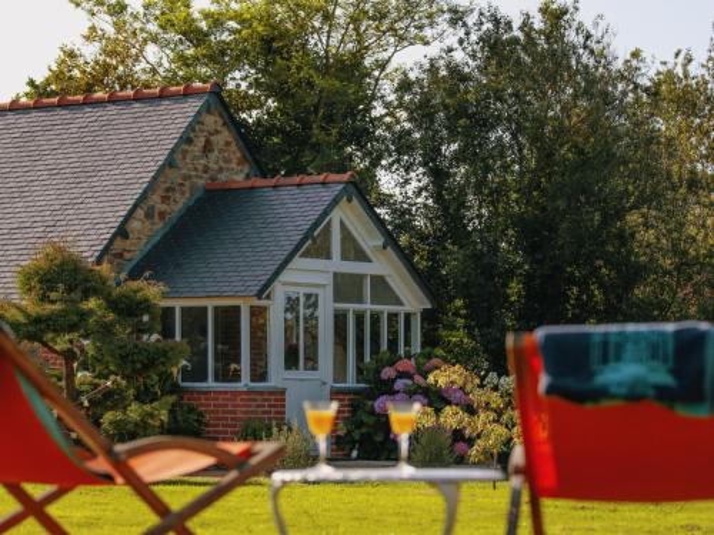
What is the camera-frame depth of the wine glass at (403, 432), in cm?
597.3
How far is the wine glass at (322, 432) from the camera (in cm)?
601.6
